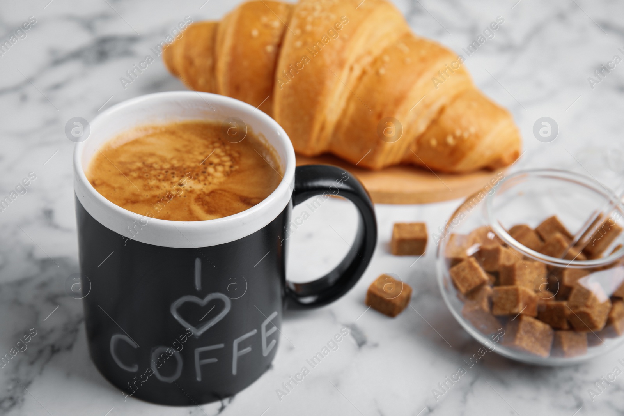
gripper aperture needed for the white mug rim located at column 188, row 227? approximately 2.9 in
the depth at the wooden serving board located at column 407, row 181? approximately 19.2 in
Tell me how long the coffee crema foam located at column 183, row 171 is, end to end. approximately 2.8 in
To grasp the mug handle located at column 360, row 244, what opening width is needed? approximately 1.4 in
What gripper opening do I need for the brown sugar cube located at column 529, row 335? approximately 0.6 in
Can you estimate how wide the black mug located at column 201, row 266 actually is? approximately 3.4 in
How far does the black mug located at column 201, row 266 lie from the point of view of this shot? approximately 12.9 in
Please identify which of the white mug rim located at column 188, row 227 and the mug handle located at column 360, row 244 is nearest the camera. the white mug rim
